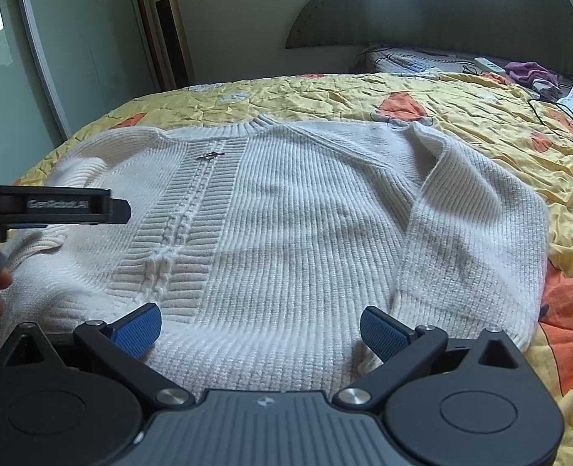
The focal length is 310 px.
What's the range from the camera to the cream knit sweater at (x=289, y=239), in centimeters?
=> Roughly 24 cm from the viewpoint.
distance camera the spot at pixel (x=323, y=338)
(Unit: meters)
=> I'd estimate 0.17 m.
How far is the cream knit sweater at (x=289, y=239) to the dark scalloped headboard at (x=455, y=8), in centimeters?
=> Approximately 160 cm.
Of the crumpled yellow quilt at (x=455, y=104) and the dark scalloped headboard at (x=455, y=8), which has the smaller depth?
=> I'd say the crumpled yellow quilt.
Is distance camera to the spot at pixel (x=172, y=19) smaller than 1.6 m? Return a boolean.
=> true
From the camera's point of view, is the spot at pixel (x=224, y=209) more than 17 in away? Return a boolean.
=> false
